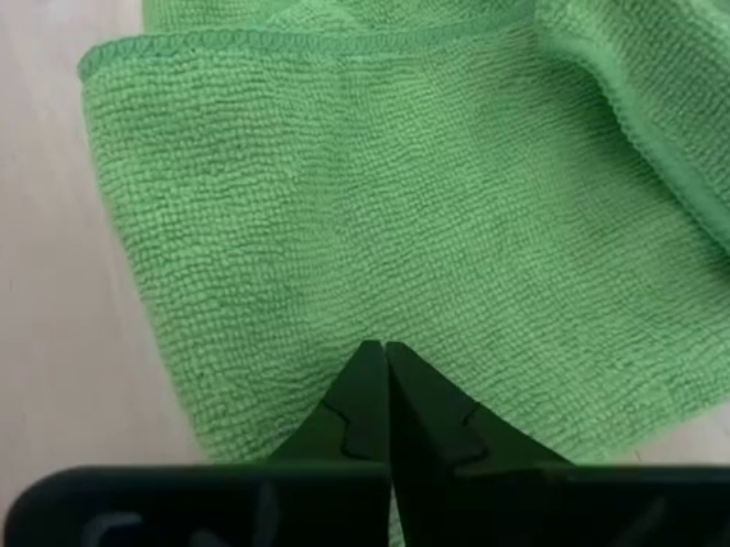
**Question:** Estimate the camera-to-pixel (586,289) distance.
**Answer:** I'd say 12.8cm.

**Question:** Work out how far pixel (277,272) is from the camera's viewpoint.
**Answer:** 11.2cm or so.

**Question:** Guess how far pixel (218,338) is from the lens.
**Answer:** The depth is 10.5cm.

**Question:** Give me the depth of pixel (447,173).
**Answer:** Looks like 13.0cm.

